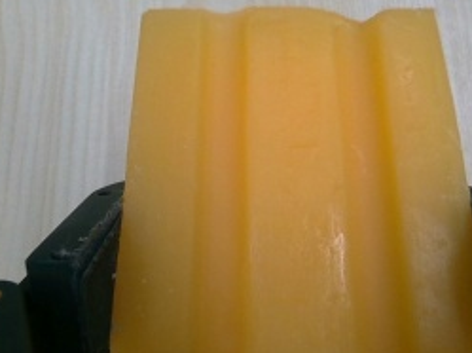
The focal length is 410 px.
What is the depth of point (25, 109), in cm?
18.7
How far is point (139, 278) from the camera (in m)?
0.075
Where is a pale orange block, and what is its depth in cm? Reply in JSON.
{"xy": [300, 293], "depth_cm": 7.3}
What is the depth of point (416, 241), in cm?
7.5
